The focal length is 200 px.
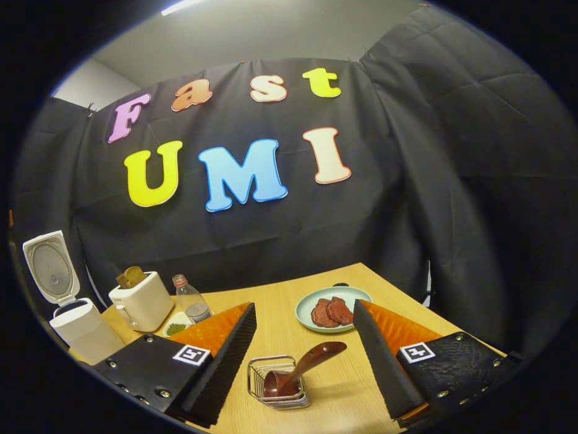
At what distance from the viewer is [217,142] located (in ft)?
2.622

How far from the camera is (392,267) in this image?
753 millimetres

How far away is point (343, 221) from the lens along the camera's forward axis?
2.612 feet

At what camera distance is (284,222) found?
80.9cm

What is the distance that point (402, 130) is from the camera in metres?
0.711

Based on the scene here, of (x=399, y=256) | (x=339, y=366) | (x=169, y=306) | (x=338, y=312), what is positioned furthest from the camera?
(x=399, y=256)

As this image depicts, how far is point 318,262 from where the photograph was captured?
80.3 cm

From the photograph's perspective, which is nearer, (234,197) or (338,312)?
(338,312)

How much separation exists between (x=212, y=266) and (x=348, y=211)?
64.6 cm

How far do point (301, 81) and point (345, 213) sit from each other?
83.5cm

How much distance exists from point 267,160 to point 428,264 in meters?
0.865

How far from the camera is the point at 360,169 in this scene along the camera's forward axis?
81.1 centimetres

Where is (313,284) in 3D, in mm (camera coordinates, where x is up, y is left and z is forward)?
(-259, -81, 637)

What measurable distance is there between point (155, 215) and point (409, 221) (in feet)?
3.717

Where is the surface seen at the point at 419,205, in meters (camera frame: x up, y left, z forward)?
(0.052, -0.512, 0.663)

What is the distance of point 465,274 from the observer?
0.474 metres

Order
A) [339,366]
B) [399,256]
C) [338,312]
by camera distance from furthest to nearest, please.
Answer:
[399,256], [338,312], [339,366]

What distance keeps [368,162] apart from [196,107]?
904mm

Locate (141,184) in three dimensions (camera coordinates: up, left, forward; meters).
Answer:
(0.181, 0.717, 0.754)

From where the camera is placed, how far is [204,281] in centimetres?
81.6

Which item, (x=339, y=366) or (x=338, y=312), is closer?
(x=339, y=366)

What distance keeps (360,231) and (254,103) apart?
0.840m

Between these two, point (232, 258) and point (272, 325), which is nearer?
point (272, 325)
